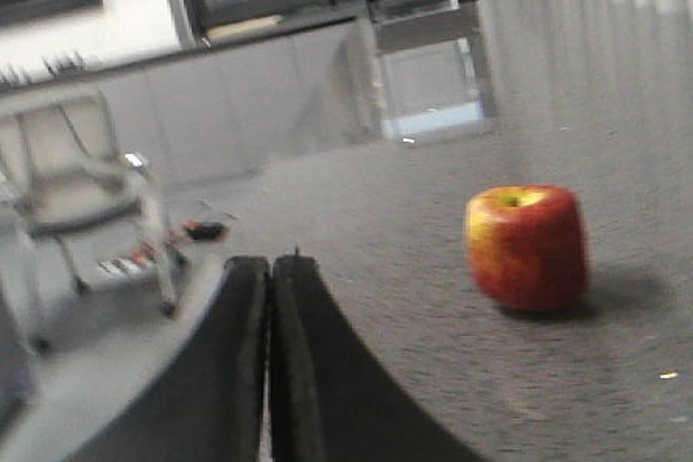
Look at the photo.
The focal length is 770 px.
Q: How about the apple, does it exceed 4 cm across?
A: Yes.
Q: Report the depth value at the apple.
A: 41 cm.
